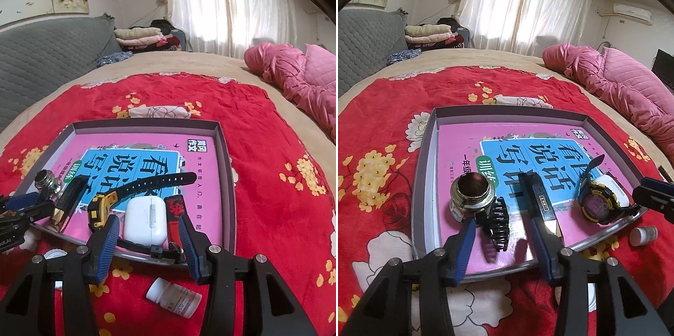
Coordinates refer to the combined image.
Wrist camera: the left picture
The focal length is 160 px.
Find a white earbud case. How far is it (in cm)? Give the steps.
Location: (147, 223)
Edge pixels: (123, 221), (166, 221)
Size in the image = 166 − 123 = 43 px
Real size ≈ 4.3 cm
Depth = focal length × real size ÷ size in the image = 160 × 4.3 ÷ 43 = 16.0 cm
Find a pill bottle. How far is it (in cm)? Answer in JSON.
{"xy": [175, 297], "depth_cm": 10.6}
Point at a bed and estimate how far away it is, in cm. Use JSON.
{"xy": [269, 145], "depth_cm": 24.2}
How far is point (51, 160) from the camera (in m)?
0.263
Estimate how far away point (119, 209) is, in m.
0.187
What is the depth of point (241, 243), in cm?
14.2
